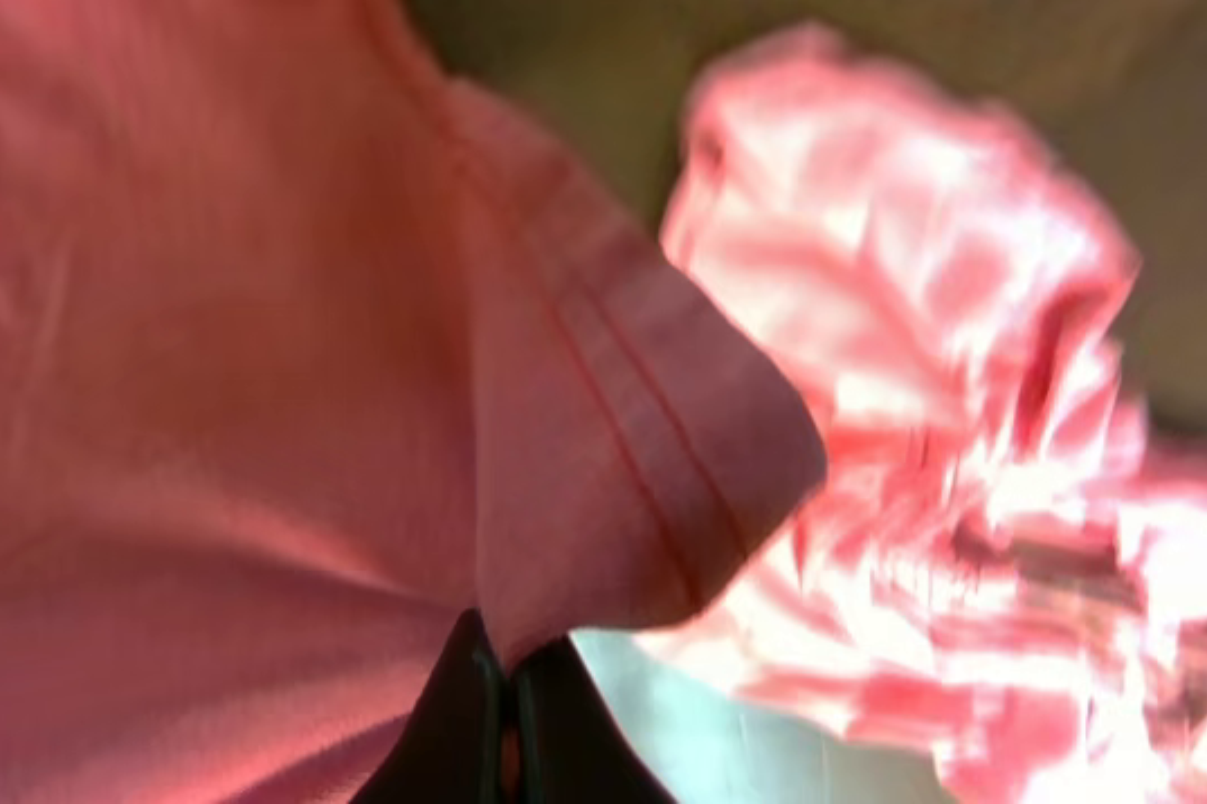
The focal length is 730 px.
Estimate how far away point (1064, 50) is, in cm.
29.9
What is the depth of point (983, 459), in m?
0.310
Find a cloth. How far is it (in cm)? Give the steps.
Position in the image: (911, 257)
Endpoints: (932, 753), (967, 105)
Size in pixels = √((967 - 932)² + (753 - 105)²) = 649 px
Actual size ≈ 29.3 cm
Depth = focal length · actual size / size in pixels = 730 · 29.3 / 649 = 33.0 cm
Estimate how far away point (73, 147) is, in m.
0.291
